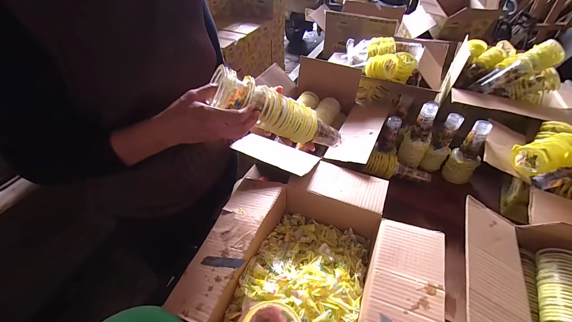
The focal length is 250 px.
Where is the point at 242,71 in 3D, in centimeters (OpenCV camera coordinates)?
(-27.4, -56.1, 158.8)

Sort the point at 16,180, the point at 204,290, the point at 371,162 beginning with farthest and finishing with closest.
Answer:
the point at 16,180
the point at 371,162
the point at 204,290

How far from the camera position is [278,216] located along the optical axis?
642 mm

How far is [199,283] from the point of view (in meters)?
0.480

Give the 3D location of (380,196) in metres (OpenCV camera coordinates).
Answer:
(0.222, 0.083, 0.596)

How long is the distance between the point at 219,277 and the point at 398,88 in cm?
82.6

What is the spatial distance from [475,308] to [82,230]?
1.135 metres

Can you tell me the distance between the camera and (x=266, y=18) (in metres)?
1.804

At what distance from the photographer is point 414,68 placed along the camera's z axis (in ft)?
2.932

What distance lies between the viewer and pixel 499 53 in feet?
2.973

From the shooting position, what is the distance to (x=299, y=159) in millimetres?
698

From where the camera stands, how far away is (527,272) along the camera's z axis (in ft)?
1.707

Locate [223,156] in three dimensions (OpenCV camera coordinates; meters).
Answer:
(-0.170, -0.011, 0.689)

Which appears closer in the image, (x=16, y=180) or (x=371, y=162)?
(x=371, y=162)

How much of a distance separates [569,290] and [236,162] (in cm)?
79.0

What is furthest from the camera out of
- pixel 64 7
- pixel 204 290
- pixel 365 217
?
pixel 365 217

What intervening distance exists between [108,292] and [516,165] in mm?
1358

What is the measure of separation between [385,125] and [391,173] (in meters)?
0.148

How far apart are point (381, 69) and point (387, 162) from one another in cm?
31.2

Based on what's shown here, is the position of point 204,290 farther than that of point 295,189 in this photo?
No

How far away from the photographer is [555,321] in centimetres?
43.8

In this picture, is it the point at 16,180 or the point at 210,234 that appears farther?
the point at 16,180

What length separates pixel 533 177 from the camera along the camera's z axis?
0.671 m
